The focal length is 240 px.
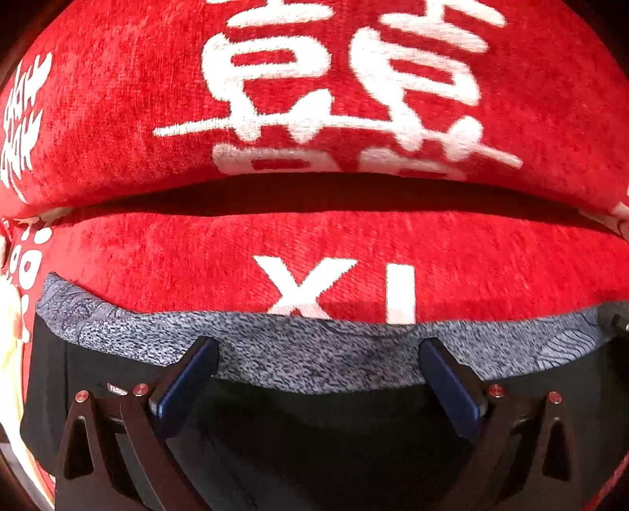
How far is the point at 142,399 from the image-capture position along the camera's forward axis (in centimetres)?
5.8

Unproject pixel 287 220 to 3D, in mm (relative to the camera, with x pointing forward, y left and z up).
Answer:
(161, 19, 31)

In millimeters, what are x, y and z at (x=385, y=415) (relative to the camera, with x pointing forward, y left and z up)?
(99, -33, -72)

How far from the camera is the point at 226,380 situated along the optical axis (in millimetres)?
112

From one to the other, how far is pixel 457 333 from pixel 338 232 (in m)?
0.10

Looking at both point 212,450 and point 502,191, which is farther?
point 502,191

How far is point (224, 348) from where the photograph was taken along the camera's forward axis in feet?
0.38

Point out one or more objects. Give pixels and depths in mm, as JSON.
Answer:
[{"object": "grey marled waistband", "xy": [314, 353], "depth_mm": 114}, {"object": "red plush cover", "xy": [354, 259], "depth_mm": 147}]

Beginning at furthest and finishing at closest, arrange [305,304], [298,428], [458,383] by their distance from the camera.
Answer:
1. [305,304]
2. [298,428]
3. [458,383]

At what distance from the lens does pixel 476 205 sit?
0.15 metres

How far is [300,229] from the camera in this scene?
15.8 cm

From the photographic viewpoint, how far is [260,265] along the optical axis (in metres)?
0.15

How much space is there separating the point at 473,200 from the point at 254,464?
0.719 ft

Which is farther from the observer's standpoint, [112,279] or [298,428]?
[112,279]

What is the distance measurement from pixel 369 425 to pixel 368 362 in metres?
0.03

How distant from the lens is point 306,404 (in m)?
0.11

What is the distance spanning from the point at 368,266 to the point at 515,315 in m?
0.11

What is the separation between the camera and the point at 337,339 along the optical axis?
0.12 metres
